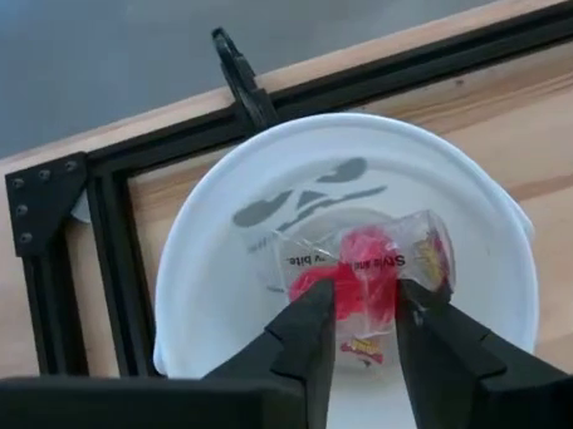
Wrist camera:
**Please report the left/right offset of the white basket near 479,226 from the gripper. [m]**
0.054 metres to the right

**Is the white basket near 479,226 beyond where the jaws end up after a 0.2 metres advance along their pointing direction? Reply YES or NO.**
NO

